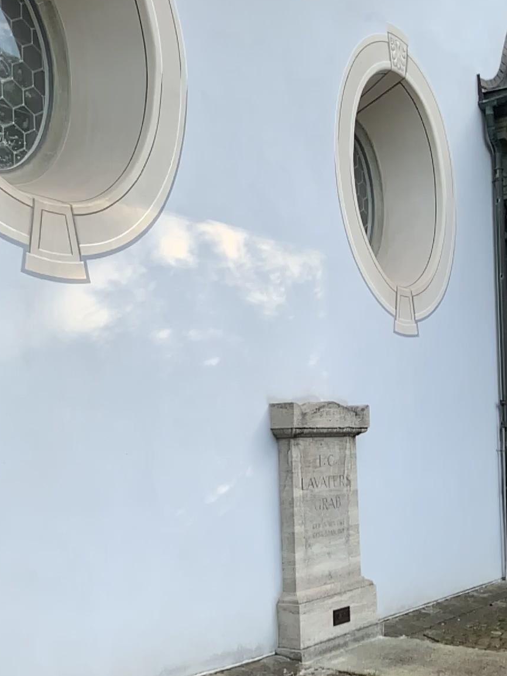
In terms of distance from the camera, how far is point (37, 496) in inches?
170

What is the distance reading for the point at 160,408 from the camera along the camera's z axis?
16.2ft

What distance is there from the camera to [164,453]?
4926 millimetres

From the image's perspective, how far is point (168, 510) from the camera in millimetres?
4893

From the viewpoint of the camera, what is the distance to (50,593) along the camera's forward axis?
14.1 ft

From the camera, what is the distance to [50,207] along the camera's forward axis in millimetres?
4587

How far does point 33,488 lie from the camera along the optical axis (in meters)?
4.30

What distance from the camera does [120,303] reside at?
192 inches
